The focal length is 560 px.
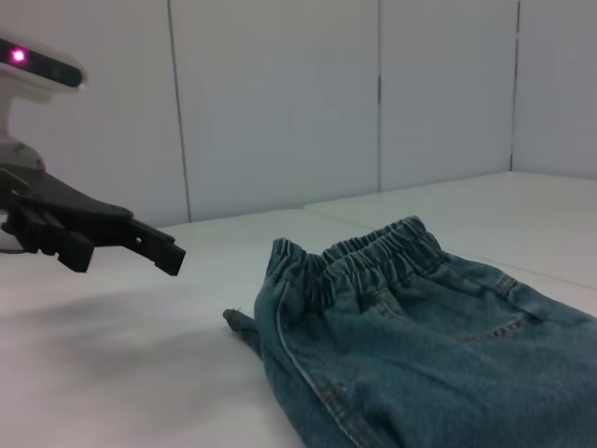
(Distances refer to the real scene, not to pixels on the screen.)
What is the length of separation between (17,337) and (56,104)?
1.219 ft

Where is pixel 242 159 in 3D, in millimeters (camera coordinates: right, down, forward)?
(-100, -106, 902)

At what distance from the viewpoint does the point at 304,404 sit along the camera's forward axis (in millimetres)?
349

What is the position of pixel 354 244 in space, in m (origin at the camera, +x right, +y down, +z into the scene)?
(0.043, 0.016, 0.484)

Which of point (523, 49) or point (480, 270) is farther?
point (523, 49)

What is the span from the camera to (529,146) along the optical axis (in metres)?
1.198

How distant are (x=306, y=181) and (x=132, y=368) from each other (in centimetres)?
59.5

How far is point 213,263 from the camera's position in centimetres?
66.7

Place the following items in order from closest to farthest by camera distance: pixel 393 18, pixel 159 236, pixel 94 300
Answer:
pixel 159 236
pixel 94 300
pixel 393 18

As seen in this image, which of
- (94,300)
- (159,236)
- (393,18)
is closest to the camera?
(159,236)

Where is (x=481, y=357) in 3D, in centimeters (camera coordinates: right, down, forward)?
(11.7, 8.7, 37.6)

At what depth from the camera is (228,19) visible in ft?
2.750

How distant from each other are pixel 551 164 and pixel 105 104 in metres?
0.871

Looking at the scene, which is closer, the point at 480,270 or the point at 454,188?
the point at 480,270

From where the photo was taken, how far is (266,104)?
2.958 ft

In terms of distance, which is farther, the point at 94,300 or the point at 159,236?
the point at 94,300

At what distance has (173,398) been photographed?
38.0cm

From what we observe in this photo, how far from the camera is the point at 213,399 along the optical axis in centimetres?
37.7

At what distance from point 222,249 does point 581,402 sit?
0.484 meters

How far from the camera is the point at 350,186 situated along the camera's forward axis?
3.368 ft

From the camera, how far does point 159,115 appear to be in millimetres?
818

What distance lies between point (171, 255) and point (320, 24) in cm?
62.3

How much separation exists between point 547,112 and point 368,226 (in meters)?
0.563
